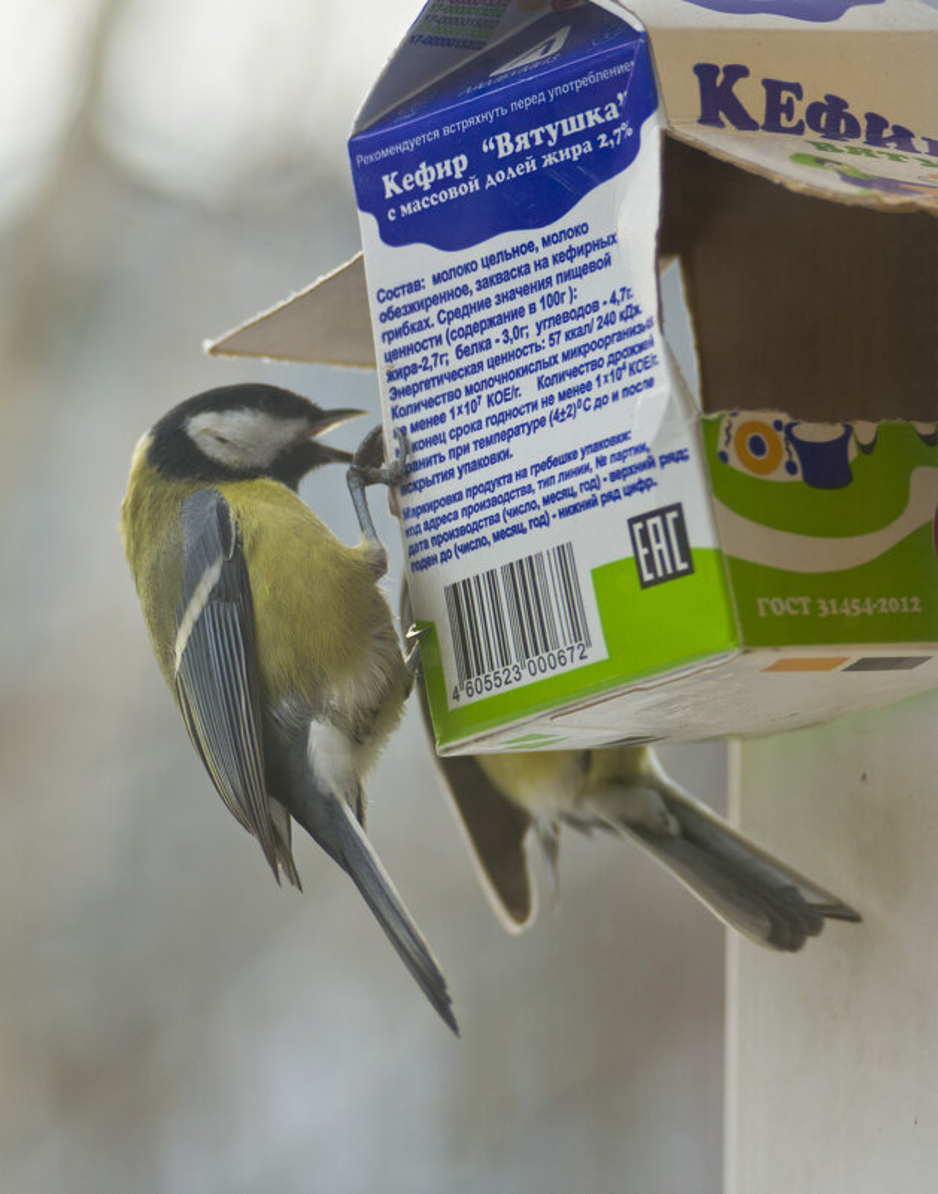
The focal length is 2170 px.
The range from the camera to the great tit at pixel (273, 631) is 39.8 centimetres.
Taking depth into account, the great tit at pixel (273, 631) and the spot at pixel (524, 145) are 10.2 centimetres apart.
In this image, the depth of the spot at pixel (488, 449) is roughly 35.6 centimetres.
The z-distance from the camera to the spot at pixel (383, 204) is 36.6 centimetres.
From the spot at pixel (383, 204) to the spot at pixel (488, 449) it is 4.6 centimetres.
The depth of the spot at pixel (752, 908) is 40.3 centimetres.
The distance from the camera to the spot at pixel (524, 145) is 35.4 centimetres.
